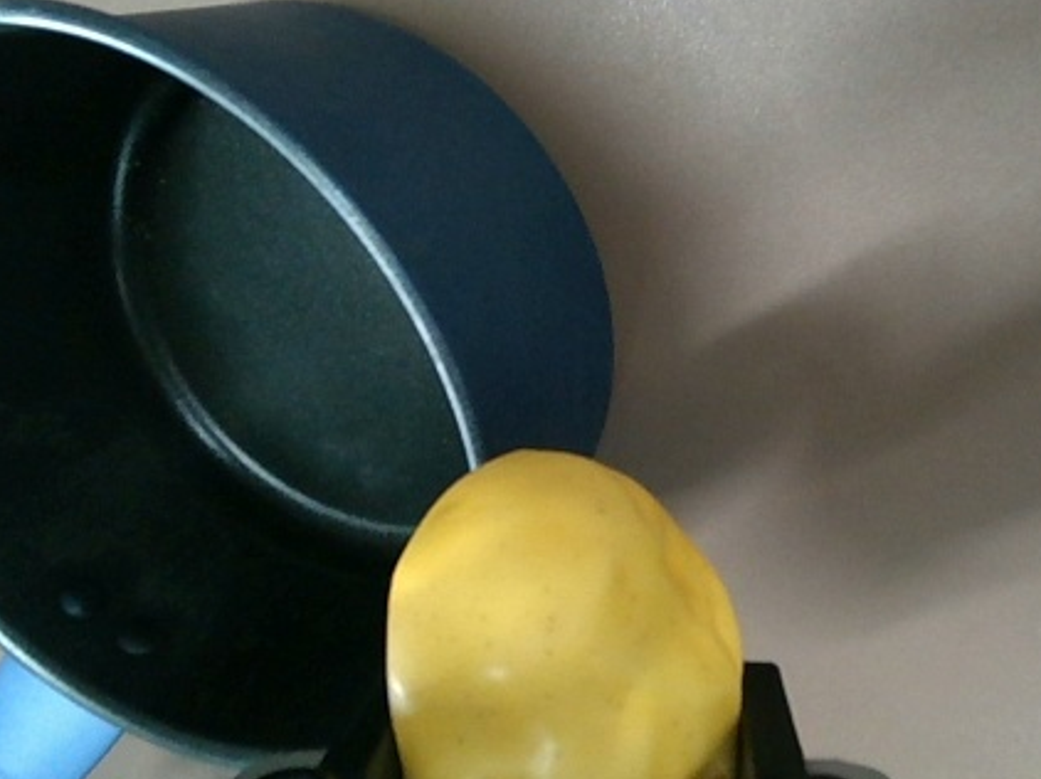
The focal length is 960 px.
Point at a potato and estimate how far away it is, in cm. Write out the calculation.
Pixel: (563, 703)
Endpoints: (388, 701), (741, 701)
Apparent size = 741 - 388 = 353 px
Actual size ~ 5.1 cm
Distance from the camera = focal length * actual size / apparent size = 960 * 5.1 / 353 = 13.9 cm
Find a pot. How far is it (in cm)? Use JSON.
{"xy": [223, 338], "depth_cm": 27.3}
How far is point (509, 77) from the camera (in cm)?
22.9
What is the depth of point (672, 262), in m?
0.235
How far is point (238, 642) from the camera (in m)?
0.251
